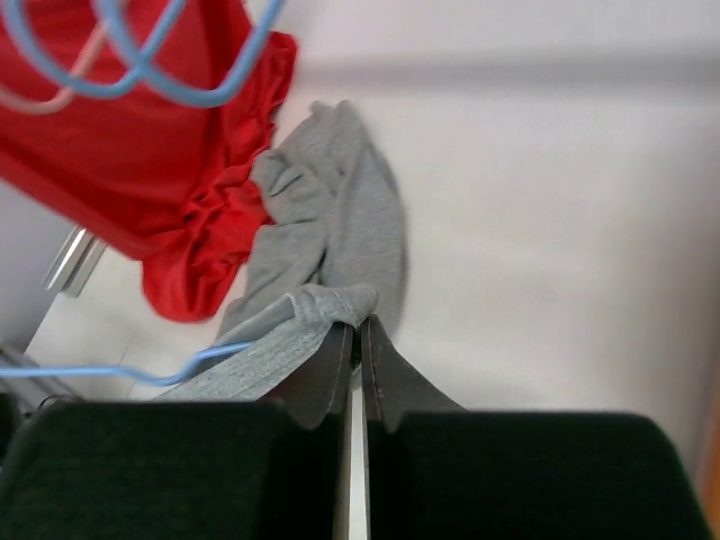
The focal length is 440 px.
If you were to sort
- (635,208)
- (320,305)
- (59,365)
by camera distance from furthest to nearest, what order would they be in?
(59,365), (635,208), (320,305)

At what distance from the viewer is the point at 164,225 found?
1.508ft

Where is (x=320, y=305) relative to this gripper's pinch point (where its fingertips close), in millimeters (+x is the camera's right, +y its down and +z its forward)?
(-13, -8, 0)

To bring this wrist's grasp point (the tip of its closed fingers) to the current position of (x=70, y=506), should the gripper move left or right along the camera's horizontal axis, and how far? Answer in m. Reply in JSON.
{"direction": "left", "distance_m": 0.019}

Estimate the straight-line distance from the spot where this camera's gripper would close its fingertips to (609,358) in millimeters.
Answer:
231

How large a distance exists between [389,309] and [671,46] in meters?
0.325

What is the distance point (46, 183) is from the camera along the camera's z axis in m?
0.353

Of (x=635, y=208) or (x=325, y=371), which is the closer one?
(x=325, y=371)

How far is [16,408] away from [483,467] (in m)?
0.508

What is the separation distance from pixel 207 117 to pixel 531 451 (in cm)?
51.8

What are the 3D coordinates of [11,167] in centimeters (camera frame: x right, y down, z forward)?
(-26.9, -8.4, 33.5)

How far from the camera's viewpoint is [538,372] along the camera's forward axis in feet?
1.036

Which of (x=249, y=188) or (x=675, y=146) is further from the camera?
(x=249, y=188)

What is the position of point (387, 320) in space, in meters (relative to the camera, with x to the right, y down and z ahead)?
(0.023, 0.039, 0.385)

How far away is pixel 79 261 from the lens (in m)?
0.612

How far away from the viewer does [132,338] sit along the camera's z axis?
1.737ft

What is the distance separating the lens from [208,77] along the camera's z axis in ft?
1.532

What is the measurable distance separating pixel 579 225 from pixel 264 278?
0.290m

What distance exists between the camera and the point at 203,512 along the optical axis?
0.030 m

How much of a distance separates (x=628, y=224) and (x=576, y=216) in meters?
0.037

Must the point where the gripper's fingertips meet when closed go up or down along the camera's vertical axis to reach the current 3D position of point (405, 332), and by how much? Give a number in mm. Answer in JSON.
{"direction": "down", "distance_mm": 30}

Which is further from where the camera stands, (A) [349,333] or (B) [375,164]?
(B) [375,164]

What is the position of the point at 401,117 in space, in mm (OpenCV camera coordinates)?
(43, -170, 471)

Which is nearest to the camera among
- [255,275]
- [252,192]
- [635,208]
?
[635,208]

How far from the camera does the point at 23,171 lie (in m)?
0.340

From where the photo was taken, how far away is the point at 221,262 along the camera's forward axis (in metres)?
0.483

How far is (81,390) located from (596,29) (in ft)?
2.259
